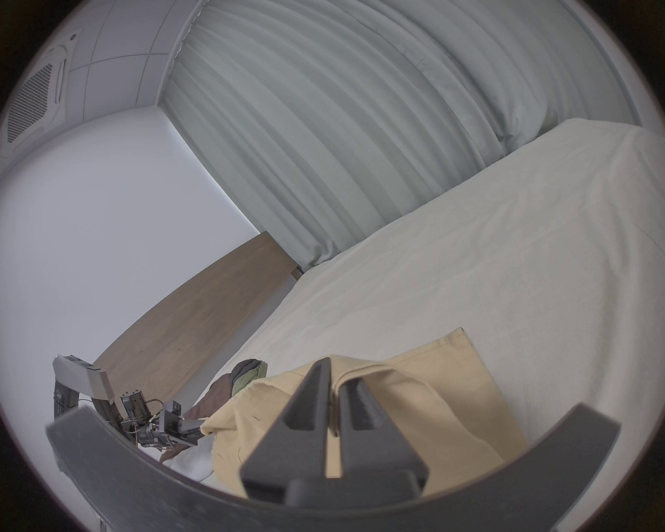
Along the viewing direction, how far away is the spot at pixel (485, 360) in cm?
14.5
So how far away from us is the spot at pixel (364, 135) in this picture in cm?
78.5
Work out whether the spot at pixel (350, 346) or the spot at pixel (292, 180) is the more distant one.
spot at pixel (292, 180)
